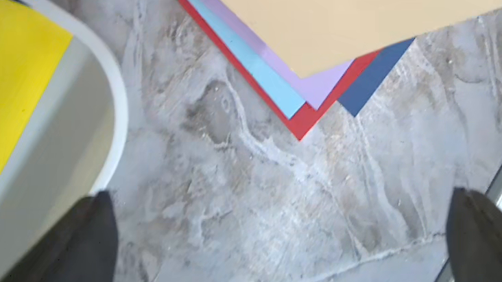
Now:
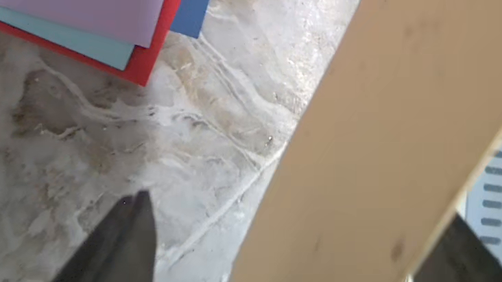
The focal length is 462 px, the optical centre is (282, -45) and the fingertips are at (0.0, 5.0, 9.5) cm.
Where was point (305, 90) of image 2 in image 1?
[427, 210]
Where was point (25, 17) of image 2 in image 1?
[229, 31]
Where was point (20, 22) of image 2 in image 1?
[224, 34]
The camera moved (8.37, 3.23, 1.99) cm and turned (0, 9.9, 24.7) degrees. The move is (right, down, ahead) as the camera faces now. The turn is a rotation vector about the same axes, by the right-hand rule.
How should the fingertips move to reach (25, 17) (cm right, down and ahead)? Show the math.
Same point in image 1: (229, 31)
Lens distortion: small
Without the rotation = (229, 31) rotated by (0, -9.9, -24.7) degrees = (187, 66)
Disparity in x = 187 - 25 = 162 px
Pixels from centre = 187 - 282 = -95 px
Depth = (focal length * move right - pixels from centre * move ahead) / disparity = (462 * 8.37 - (-95) * 1.99) / 162 = (3866.94 - (-189.05)) / 162 = 4055.99 / 162 = 25.0 cm
Right of the camera: about -13.9 cm
Down from the camera: about 3.1 cm
Offset = (right, down, depth) - fingertips = (-13.9, 3.1, 25.0) - (0.0, 5.0, 9.5) = (-13.9, -1.9, 15.5) cm
Between the fingers? no
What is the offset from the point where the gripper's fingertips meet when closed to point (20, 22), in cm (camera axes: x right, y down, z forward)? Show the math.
Same point in image 1: (224, 34)
Lens distortion: small
Without the rotation = (224, 34) rotated by (0, -9.9, -24.7) degrees = (183, 71)
Disparity in x = 183 - 20 = 163 px
Pixels from centre = 183 - 282 = -99 px
Depth = (focal length * move right - pixels from centre * move ahead) / disparity = (462 * 8.37 - (-99) * 1.99) / 163 = (3866.94 - (-197.01)) / 163 = 4063.95 / 163 = 24.9 cm
Right of the camera: about -14.0 cm
Down from the camera: about 3.4 cm
Offset = (right, down, depth) - fingertips = (-14.0, 3.4, 24.9) - (0.0, 5.0, 9.5) = (-14.0, -1.6, 15.4) cm
Between the fingers? no
